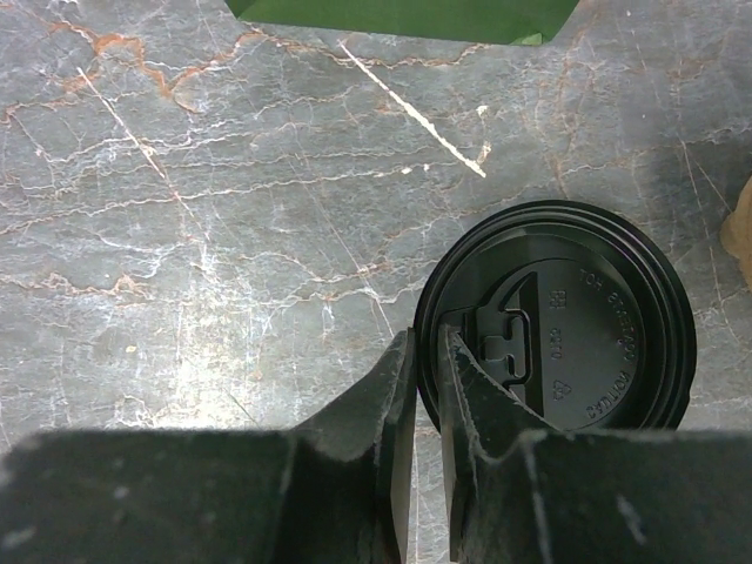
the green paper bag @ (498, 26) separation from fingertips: 11 cm.
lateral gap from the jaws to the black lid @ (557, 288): Right: 4 cm.
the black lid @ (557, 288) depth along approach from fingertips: 2 cm.
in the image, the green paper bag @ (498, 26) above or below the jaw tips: Above.
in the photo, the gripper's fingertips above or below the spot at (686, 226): Below.
